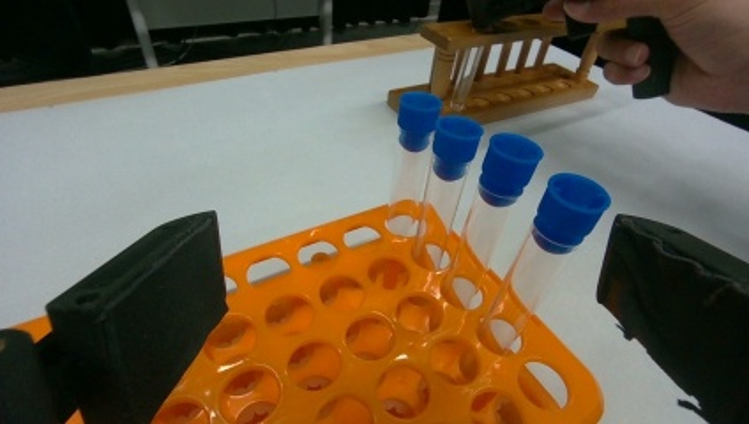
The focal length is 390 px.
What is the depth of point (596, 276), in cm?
24.0
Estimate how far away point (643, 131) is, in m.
0.390
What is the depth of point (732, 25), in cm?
22.8
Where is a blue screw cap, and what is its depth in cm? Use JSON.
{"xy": [576, 200], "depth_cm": 10.5}
